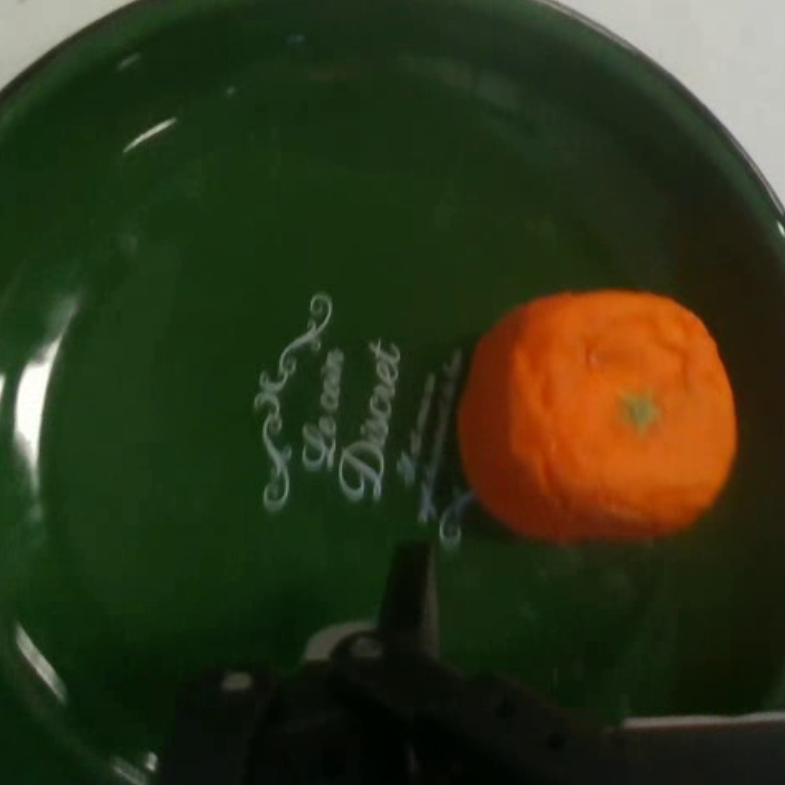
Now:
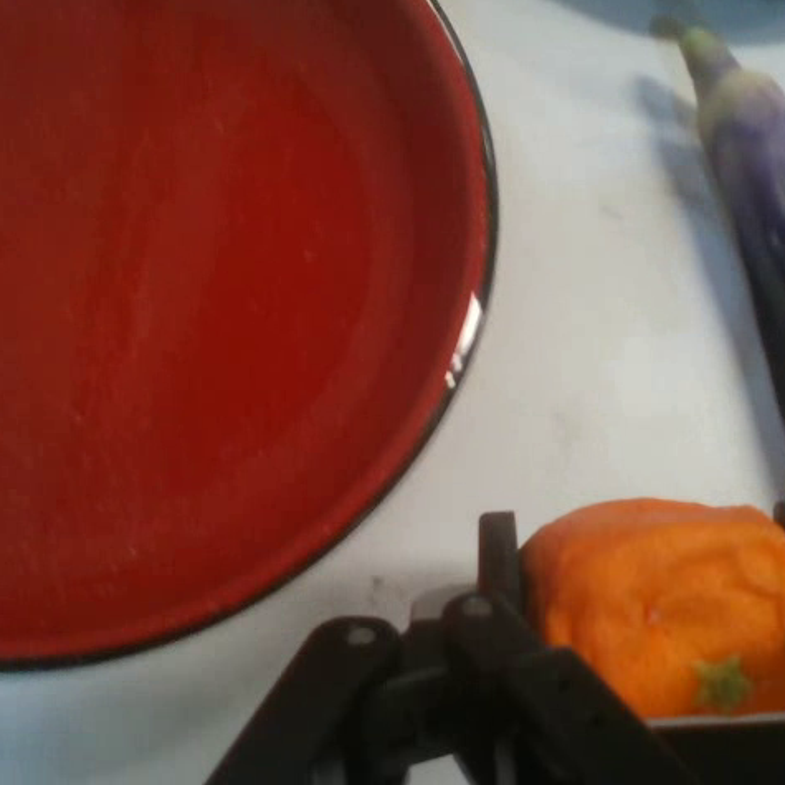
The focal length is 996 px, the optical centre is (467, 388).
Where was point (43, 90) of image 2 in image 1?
out of view
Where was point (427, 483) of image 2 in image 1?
out of view
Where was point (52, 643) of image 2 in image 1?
out of view
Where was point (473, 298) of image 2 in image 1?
out of view
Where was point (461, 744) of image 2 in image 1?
on the gripper
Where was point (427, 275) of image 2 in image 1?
out of view
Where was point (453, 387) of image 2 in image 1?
out of view
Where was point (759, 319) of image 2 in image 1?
out of view
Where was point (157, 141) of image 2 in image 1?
out of view
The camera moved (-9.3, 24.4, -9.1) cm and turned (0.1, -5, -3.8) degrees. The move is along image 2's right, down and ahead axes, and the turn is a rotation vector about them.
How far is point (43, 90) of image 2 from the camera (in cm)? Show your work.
Same point in image 1: out of view, so can't triangulate
Depth by eye ≈ 30.3 cm
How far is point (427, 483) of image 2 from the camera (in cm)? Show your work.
Same point in image 1: out of view, so can't triangulate
Depth by eye ≈ 29.6 cm
